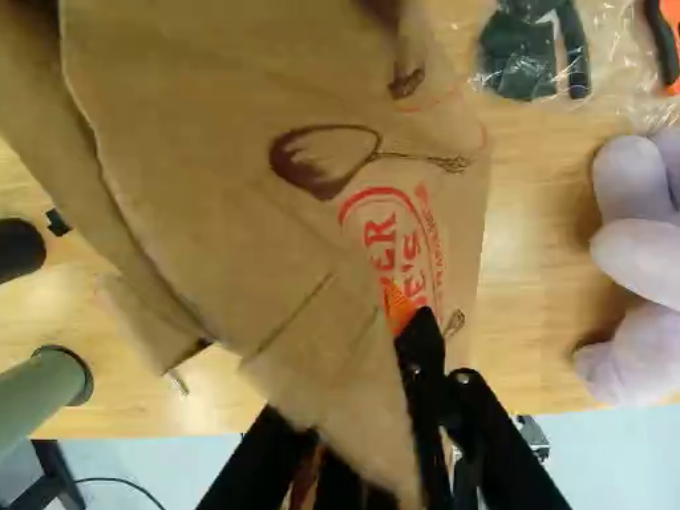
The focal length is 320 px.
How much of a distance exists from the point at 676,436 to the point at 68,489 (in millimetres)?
2515

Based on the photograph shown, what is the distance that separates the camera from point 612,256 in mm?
257

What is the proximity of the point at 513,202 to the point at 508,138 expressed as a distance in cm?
6.8

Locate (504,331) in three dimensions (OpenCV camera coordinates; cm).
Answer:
(19.7, 9.2, 36.4)

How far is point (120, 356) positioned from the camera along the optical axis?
0.454 metres

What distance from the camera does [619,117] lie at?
28.6 cm

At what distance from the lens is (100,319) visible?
444 millimetres

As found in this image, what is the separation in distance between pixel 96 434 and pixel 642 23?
833 millimetres

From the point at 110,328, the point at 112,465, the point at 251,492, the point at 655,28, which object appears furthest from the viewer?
the point at 112,465

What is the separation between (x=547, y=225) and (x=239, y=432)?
1.548 feet

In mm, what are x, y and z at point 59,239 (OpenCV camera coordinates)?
(-335, -19, 423)

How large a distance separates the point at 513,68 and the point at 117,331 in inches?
21.86

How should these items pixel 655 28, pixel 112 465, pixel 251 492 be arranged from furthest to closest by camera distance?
pixel 112 465
pixel 655 28
pixel 251 492

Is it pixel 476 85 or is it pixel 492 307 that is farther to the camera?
pixel 492 307

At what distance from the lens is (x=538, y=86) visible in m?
0.290

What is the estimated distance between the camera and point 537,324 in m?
0.356

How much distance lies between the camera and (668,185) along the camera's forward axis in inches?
10.21

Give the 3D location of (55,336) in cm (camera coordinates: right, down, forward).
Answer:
(-36.8, 10.6, 46.2)

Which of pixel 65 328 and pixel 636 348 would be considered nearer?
pixel 636 348

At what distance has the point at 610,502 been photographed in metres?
1.160

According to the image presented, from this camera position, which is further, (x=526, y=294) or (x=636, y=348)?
(x=526, y=294)

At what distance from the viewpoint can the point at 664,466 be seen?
42.71 inches

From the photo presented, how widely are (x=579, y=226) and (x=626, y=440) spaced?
1.348 m
